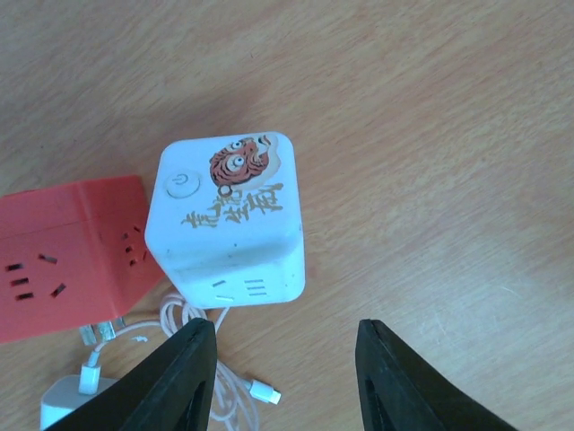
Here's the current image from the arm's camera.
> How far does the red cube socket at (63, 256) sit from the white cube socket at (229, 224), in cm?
about 7.1 centimetres
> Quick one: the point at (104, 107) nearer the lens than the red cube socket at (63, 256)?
no
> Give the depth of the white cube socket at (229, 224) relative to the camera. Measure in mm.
about 123 millimetres
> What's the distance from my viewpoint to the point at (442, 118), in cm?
about 18.8 centimetres
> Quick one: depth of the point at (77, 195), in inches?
about 5.3 inches
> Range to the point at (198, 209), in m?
about 0.128 metres
